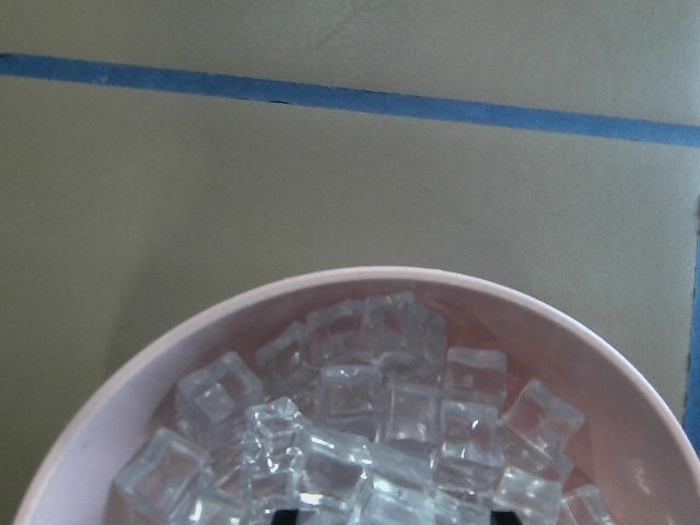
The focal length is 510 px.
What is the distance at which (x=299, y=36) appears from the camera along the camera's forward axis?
0.231 metres

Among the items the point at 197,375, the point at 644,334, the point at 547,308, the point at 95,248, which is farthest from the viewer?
the point at 644,334

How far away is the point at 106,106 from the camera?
224mm

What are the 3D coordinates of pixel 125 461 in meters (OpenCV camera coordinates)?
(-0.077, 0.068, 0.173)

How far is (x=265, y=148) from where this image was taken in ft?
0.753

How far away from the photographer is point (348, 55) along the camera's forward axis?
0.232 metres

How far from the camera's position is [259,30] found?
229 mm

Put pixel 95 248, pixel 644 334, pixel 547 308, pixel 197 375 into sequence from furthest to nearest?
pixel 644 334 > pixel 95 248 > pixel 197 375 > pixel 547 308

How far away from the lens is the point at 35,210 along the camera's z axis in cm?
22.1

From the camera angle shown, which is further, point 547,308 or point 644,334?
point 644,334

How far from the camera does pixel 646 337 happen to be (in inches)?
9.67

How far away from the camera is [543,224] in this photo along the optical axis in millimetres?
241

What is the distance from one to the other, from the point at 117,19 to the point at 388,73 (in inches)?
4.86

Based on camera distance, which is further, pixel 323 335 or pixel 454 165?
pixel 454 165

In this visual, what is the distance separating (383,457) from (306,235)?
0.102 m

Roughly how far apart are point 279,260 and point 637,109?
0.187 m

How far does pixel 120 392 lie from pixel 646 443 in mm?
154

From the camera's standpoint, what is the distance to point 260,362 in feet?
0.623

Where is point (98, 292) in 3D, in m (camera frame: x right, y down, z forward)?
(-0.112, 0.014, 0.224)

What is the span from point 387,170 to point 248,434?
0.422 ft

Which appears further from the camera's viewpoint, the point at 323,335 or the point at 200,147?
the point at 200,147

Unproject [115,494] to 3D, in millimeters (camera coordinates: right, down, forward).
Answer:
(-80, 80, 172)

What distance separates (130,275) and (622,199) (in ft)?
0.764
